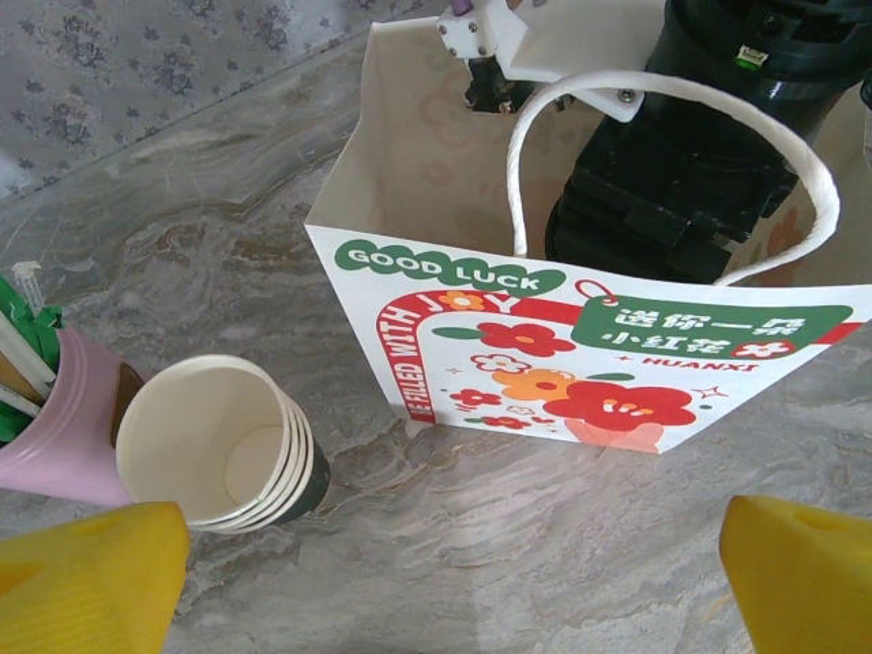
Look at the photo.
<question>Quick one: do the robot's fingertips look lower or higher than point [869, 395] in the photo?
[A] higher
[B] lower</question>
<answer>B</answer>
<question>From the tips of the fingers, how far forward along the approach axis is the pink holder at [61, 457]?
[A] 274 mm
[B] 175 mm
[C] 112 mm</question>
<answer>B</answer>
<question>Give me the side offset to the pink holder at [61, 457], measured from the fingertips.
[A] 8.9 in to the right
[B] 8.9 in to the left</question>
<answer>B</answer>
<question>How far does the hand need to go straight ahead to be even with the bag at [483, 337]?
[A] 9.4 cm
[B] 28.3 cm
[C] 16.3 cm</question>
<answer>C</answer>
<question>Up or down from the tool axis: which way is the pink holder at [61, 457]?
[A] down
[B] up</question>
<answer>A</answer>
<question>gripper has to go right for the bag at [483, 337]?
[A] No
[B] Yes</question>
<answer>B</answer>
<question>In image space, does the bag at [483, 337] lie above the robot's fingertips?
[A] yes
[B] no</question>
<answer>A</answer>
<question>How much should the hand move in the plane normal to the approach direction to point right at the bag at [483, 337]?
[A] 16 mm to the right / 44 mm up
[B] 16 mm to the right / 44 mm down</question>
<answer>B</answer>
